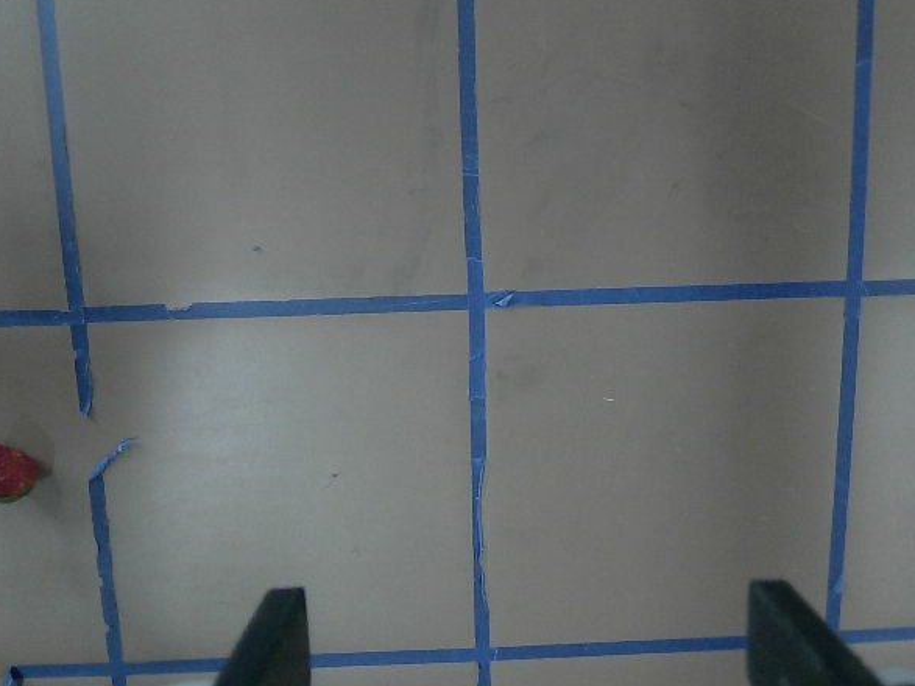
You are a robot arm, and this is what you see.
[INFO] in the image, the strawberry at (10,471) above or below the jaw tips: Above.
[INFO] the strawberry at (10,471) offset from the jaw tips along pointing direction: 26 cm.
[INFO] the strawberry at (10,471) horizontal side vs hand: Left.
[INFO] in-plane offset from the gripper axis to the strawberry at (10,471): 29 cm left and 5 cm down.
